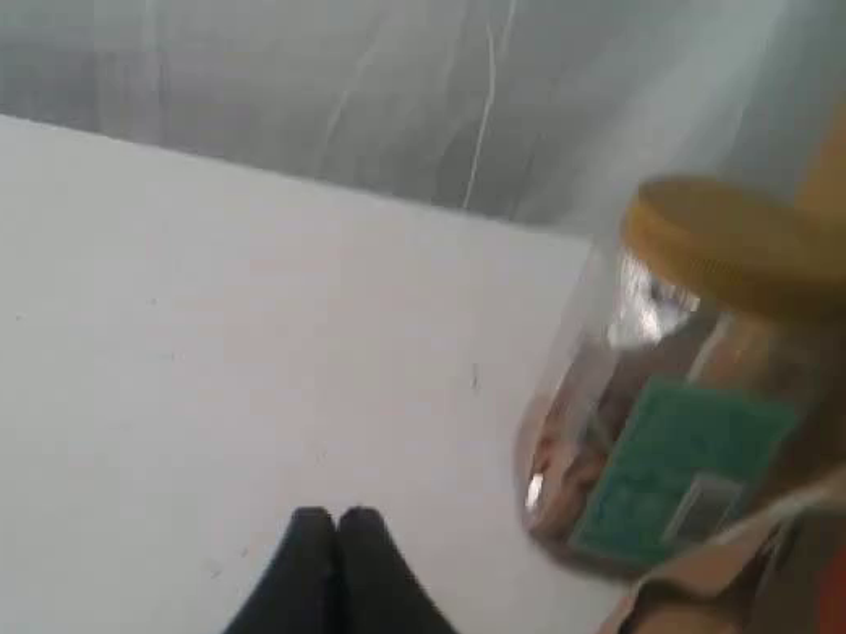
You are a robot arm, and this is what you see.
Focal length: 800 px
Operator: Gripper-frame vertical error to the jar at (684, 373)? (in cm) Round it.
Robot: Shift 5 cm down.
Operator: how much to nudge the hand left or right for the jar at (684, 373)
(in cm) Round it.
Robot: 14 cm right or so.
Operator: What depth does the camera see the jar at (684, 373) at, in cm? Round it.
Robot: Roughly 32 cm from the viewpoint.
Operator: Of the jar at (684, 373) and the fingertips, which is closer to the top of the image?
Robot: The jar at (684, 373) is closer to the top edge than the fingertips.
